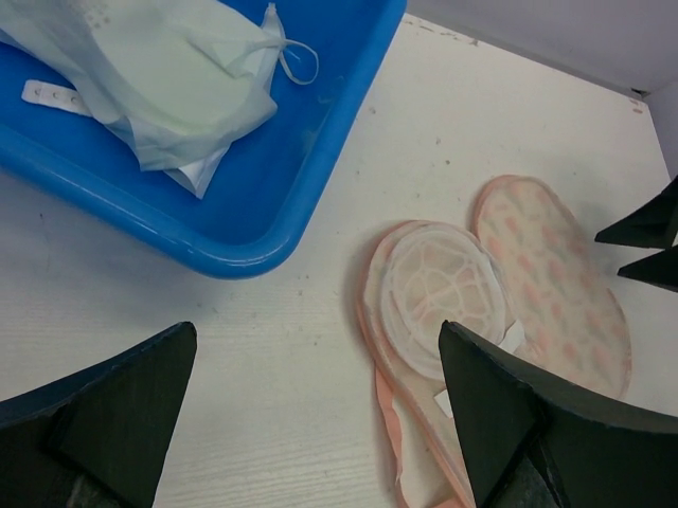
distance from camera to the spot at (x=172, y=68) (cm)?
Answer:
about 31.2 cm
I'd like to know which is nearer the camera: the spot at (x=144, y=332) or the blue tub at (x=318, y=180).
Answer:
the blue tub at (x=318, y=180)
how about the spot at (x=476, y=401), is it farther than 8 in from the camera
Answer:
no
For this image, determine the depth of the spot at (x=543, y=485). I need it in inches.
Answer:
about 3.0 in
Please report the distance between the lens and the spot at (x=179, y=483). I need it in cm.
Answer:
about 28.4 cm
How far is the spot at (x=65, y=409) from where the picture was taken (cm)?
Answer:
about 7.5 cm
